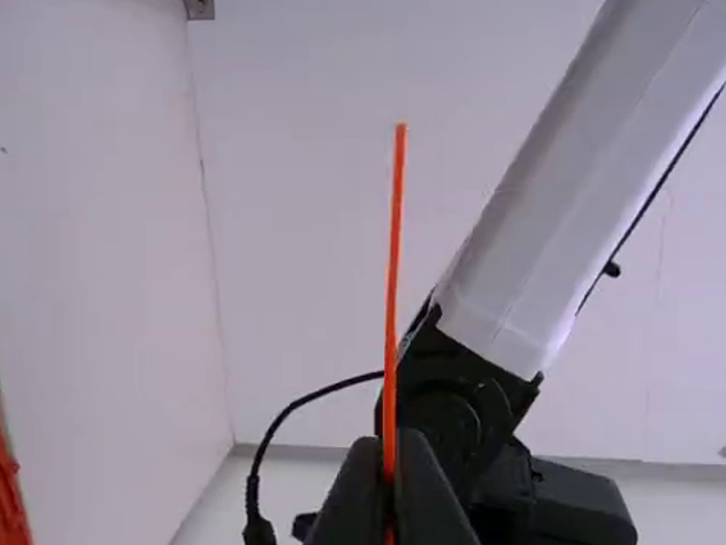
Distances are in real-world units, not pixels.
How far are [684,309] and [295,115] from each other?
1.860 ft

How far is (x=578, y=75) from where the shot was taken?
23.5 cm

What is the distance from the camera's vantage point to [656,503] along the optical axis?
0.794 meters

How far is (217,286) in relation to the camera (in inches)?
33.72

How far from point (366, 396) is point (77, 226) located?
484 millimetres

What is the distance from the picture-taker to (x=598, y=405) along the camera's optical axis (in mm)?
829

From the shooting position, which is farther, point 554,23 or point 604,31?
point 554,23

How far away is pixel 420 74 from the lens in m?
0.730

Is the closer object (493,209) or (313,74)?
(493,209)

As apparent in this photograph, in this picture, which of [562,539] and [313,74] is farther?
[313,74]

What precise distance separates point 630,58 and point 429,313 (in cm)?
12.9

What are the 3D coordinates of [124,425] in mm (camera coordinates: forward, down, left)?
(639, 159, 249)

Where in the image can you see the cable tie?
[392, 274]

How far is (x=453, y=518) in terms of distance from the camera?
6.7cm

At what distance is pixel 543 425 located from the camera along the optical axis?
84.6 centimetres

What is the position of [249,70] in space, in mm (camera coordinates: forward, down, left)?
(756, -257, 144)

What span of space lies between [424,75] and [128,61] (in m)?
0.340

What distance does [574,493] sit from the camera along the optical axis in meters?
0.283
